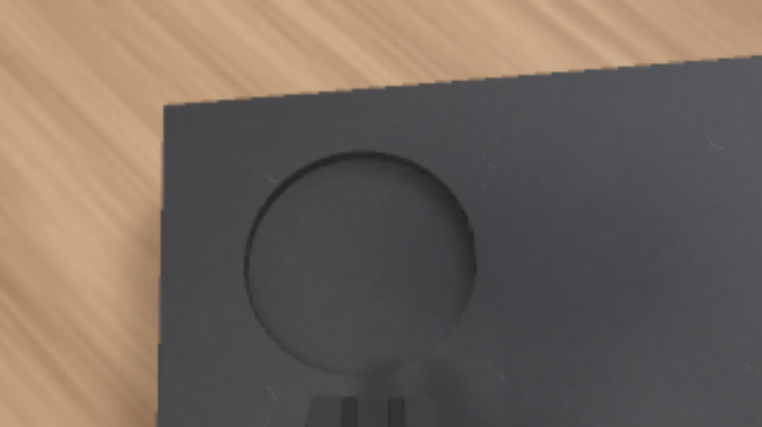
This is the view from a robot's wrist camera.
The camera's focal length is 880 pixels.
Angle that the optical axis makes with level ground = 71 deg
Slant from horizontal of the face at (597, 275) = 0 deg
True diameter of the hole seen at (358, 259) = 2.1 inches
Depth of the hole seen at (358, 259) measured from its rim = 0.2 inches
